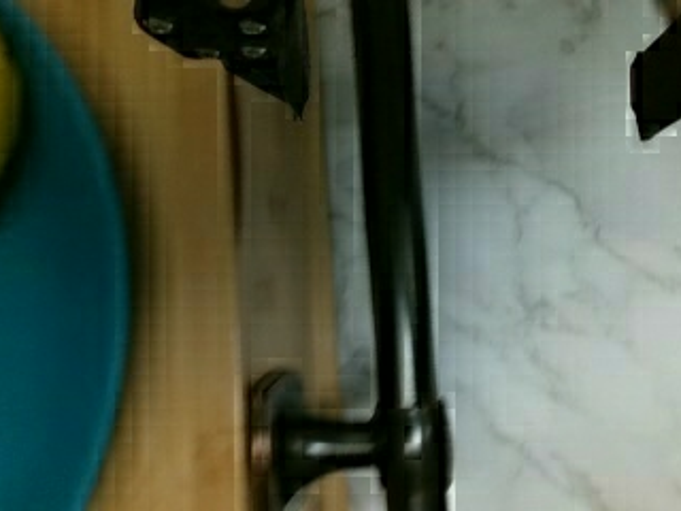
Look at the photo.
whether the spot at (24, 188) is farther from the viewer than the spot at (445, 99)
no

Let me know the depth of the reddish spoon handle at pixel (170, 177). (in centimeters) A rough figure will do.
I can't tell, because I don't see any reddish spoon handle.

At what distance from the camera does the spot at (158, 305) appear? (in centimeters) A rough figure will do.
20 cm

